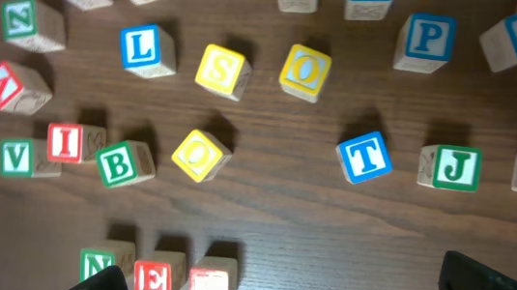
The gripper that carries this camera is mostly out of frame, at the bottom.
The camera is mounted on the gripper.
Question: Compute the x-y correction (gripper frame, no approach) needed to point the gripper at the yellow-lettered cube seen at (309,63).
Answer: right 0.023 m, then up 0.050 m

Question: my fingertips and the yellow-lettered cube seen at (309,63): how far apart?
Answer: 0.171 m

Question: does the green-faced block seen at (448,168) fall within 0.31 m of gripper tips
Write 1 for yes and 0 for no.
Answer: 1

